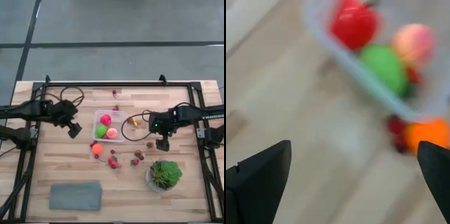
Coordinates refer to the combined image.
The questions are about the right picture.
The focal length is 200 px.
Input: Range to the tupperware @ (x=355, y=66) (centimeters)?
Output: 19.5 centimeters, roughly.
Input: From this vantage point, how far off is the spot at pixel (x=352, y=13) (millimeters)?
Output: Roughly 213 millimeters from the viewpoint.
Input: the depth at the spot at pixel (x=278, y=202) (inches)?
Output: 3.5 inches, roughly.
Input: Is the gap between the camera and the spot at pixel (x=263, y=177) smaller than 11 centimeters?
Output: yes
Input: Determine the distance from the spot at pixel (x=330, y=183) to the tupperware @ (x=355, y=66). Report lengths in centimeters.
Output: I get 13.9 centimeters.
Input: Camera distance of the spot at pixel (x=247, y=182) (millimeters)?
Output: 64 millimeters or so.
